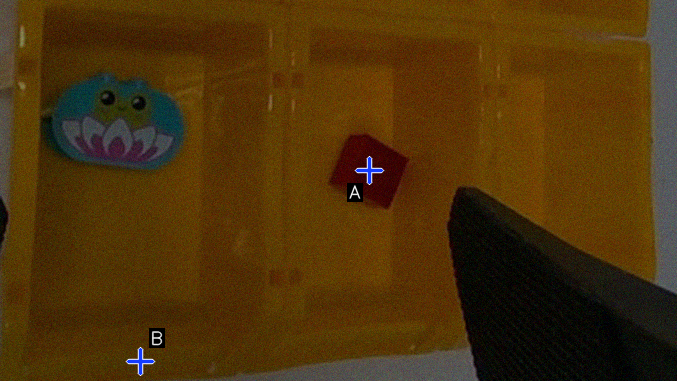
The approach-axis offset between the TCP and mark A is 0.169 meters.
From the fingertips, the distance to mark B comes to 0.236 meters.
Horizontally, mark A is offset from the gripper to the right.
